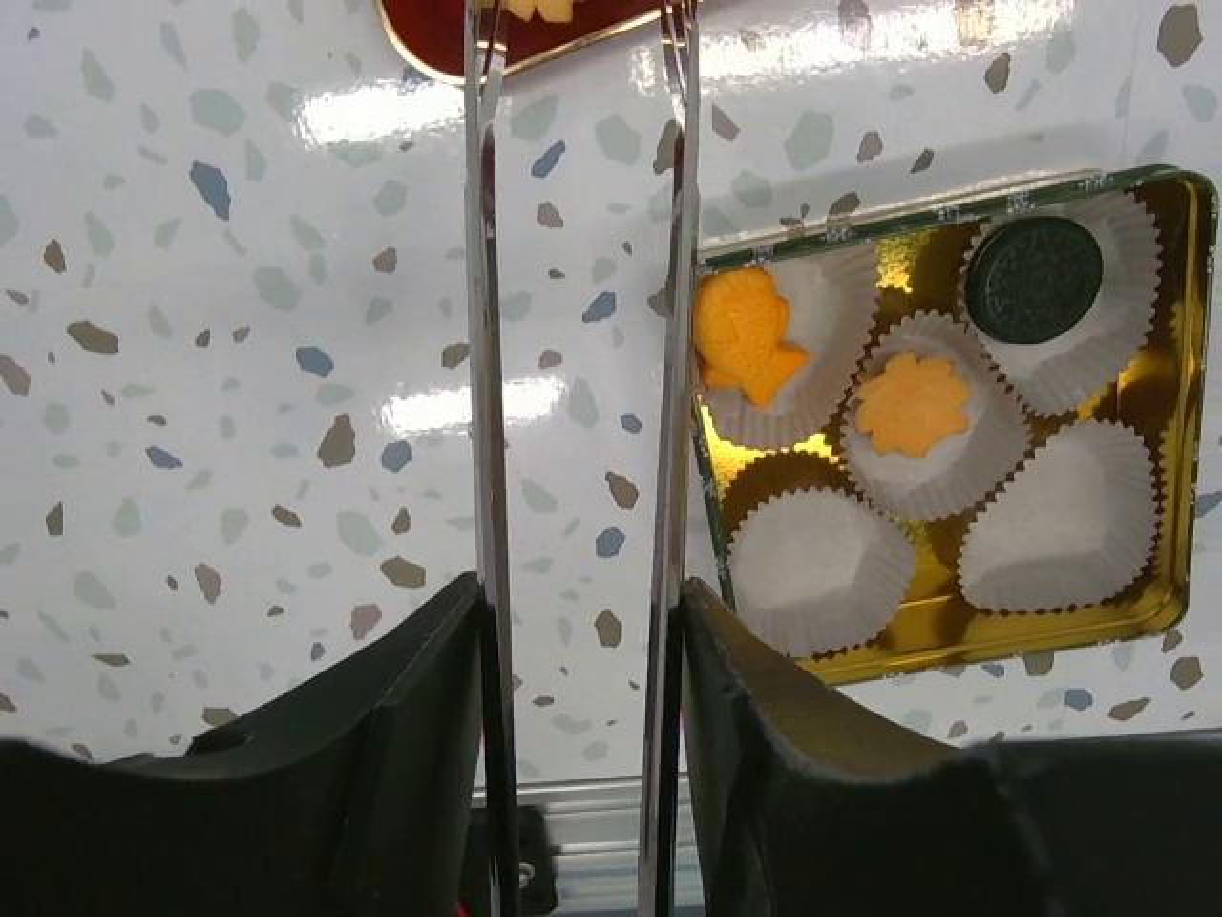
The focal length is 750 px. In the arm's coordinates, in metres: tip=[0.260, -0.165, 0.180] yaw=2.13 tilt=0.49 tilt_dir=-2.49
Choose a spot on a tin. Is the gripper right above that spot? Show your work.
Tin: pixel (1146, 612)
Going straight down, the gripper lands at: (618, 384)
Error right in the picture ≈ 0.206 m
Error up in the picture ≈ -0.075 m
Picture right, in the arm's axes = (cos(yaw), sin(yaw)) = (cos(2.13), sin(2.13)) = (-0.531, 0.848)
Picture up, in the arm's axes = (-sin(yaw), cos(yaw)) = (-0.848, -0.531)
Move = error right * picture right + error up * picture up = 0.206 * (-0.531, 0.848) + (-0.075) * (-0.848, -0.531) = (-0.046, 0.215) m
New position = tip + move = (0.260, -0.165) + (-0.046, 0.215) = (0.214, 0.050) m
Distance to move = sqrt((-0.046)^2 + 0.215^2) = 0.220 m
Lined up (within 0.02 m)? 0.220 >= 0.02, so no
